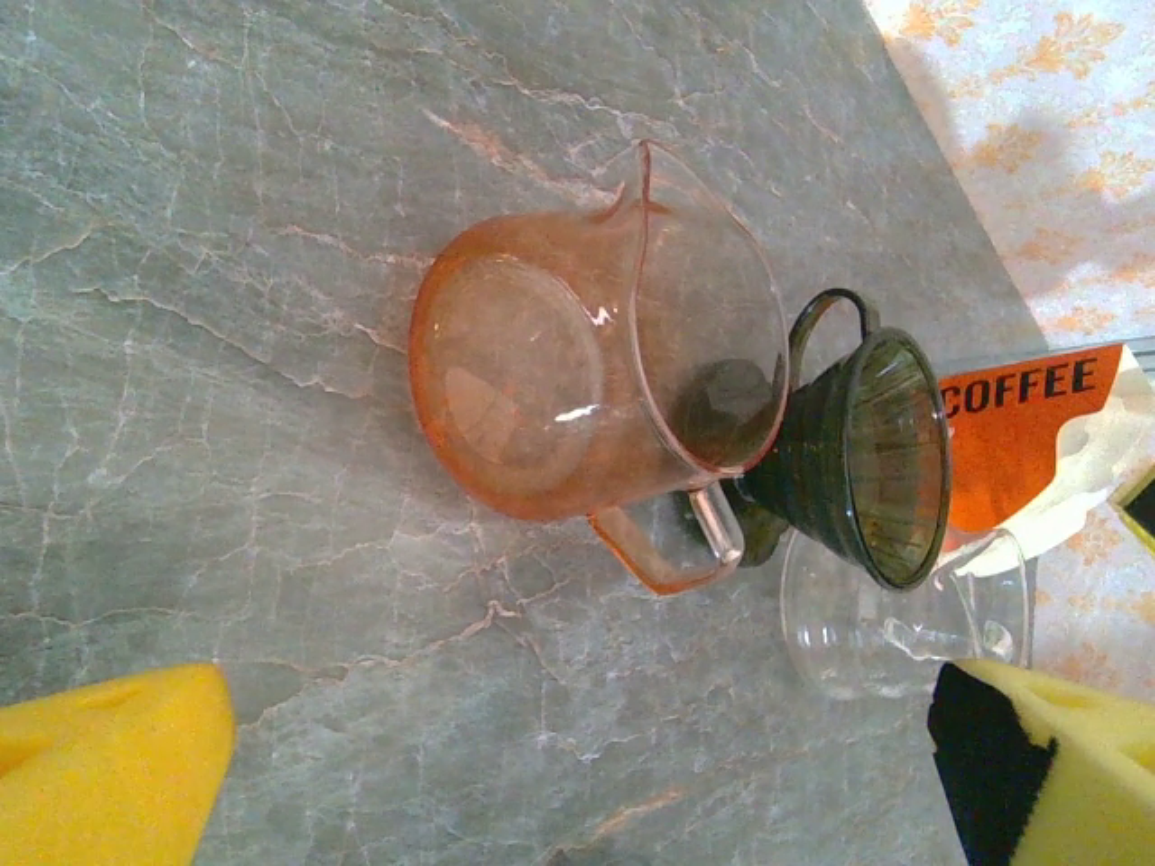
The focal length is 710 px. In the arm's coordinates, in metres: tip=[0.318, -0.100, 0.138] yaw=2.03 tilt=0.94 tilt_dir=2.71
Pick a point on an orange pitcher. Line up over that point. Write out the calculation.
Orange pitcher: pixel (578, 370)
Where the gripper would land: (224, 601)
Offset right in the image ≈ 0.091 m
Offset up in the image ≈ 0.065 m
Image right, in the arm's axes = (cos(yaw), sin(yaw)) = (cos(2.03), sin(2.03)) = (-0.443, 0.896)
Image up, in the arm's axes = (-sin(yaw), cos(yaw)) = (-0.896, -0.443)
Move = offset right × image right + offset up × image up = 0.091 × (-0.443, 0.896) + 0.065 × (-0.896, -0.443) = (-0.099, 0.053) m
Goal = tip + move = (0.318, -0.100) + (-0.099, 0.053) = (0.219, -0.047) m
Length of the move = √((-0.099)² + 0.053²) = 0.112 m
Already lined up (within 0.02 m)? 0.112 ≥ 0.02, so no
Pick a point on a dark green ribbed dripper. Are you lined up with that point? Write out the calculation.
Dark green ribbed dripper: pixel (867, 460)
Where the gripper would land: (224, 601)
Offset right in the image ≈ 0.260 m
Offset up in the image ≈ 0.038 m
Image right, in the arm's axes = (cos(yaw), sin(yaw)) = (cos(2.03), sin(2.03)) = (-0.443, 0.896)
Image up, in the arm's axes = (-sin(yaw), cos(yaw)) = (-0.896, -0.443)
Move = offset right × image right + offset up × image up = 0.260 × (-0.443, 0.896) + 0.038 × (-0.896, -0.443) = (-0.149, 0.216) m
Goal = tip + move = (0.318, -0.100) + (-0.149, 0.216) = (0.169, 0.116) m
Length of the move = √((-0.149)² + 0.216²) = 0.262 m
Lined up (within 0.02 m)? 0.262 ≥ 0.02, so no
